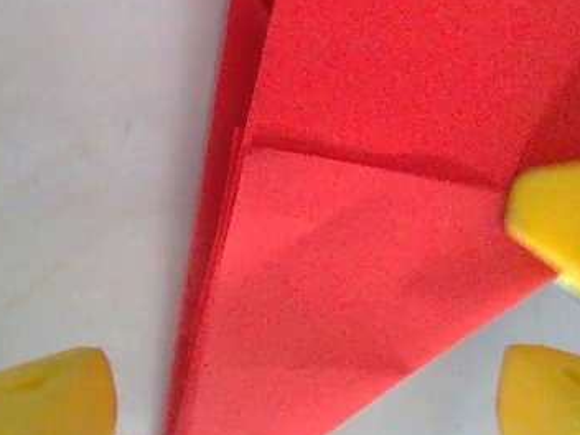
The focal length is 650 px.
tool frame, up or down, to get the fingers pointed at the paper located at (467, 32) It's up.
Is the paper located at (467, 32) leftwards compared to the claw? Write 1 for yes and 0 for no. 0
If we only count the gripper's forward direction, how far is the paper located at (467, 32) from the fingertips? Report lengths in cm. 7.9 centimetres along the approach axis.
